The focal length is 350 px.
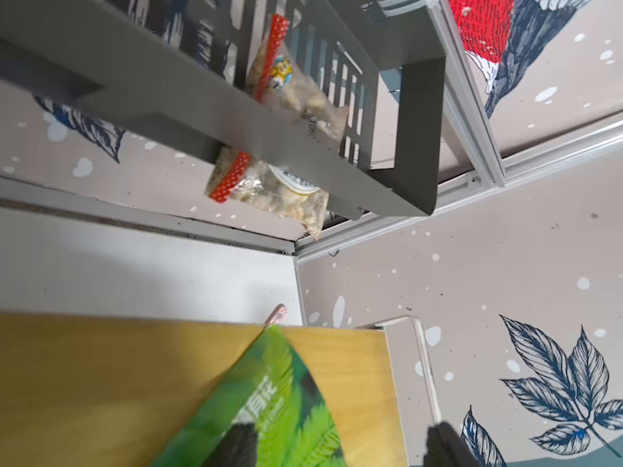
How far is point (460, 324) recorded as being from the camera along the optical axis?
2.015 ft

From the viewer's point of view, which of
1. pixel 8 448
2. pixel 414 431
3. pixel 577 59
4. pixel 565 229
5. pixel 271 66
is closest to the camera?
pixel 8 448

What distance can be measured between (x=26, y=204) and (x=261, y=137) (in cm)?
39.5

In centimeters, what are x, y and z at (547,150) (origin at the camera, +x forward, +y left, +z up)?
(54.8, -38.5, 12.7)

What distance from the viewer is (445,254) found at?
64.6 centimetres

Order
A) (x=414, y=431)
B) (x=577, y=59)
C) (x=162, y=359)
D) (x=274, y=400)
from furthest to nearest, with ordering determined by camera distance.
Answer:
(x=414, y=431)
(x=577, y=59)
(x=274, y=400)
(x=162, y=359)

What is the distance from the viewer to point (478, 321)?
59.7 cm

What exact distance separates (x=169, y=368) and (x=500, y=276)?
1.997 feet

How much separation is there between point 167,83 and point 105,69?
0.55 inches

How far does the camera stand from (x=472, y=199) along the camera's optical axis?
62.7 centimetres

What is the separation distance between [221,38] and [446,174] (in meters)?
0.557

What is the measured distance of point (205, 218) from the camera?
1.993ft

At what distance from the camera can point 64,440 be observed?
0.077 metres

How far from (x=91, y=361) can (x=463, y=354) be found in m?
0.633

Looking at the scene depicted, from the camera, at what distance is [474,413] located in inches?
22.90

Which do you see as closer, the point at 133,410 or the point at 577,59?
the point at 133,410

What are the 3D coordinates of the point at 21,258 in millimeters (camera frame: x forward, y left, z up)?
(379, 285, -24)

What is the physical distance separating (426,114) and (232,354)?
8.63 inches

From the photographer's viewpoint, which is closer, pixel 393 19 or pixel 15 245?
pixel 393 19

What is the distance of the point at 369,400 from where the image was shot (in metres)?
0.181

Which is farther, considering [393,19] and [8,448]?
[393,19]

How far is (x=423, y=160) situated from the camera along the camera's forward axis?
255 millimetres

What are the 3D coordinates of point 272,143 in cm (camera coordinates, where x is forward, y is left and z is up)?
(13.4, 1.4, 3.1)
